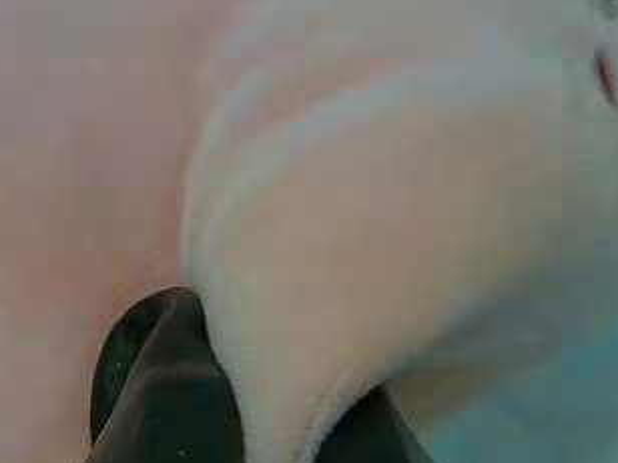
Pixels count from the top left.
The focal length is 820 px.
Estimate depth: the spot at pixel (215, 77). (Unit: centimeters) 11.0cm
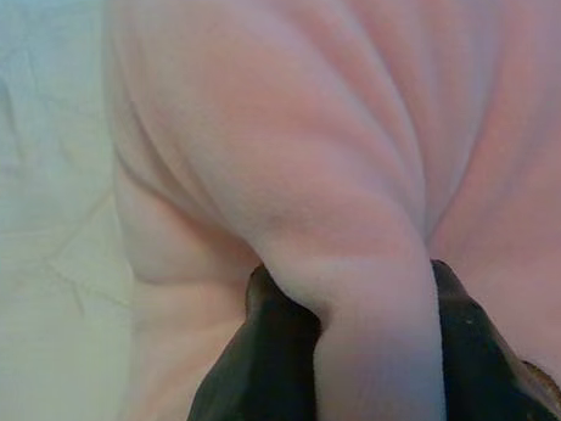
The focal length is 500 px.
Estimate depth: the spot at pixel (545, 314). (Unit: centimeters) 10.0cm
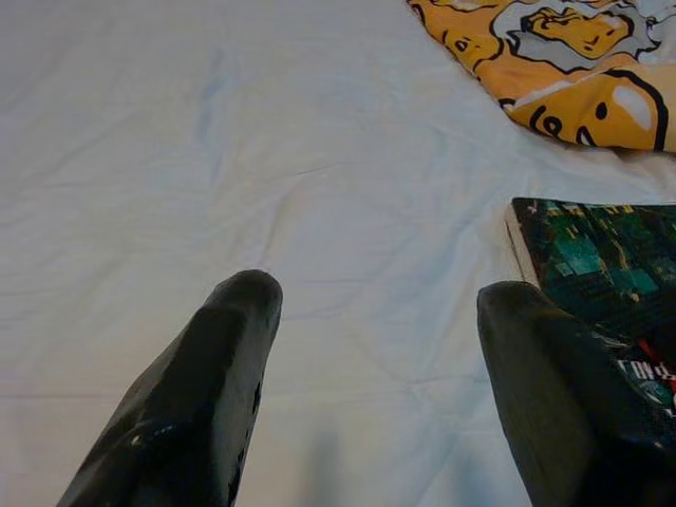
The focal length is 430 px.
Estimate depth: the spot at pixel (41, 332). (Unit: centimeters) 22.2cm
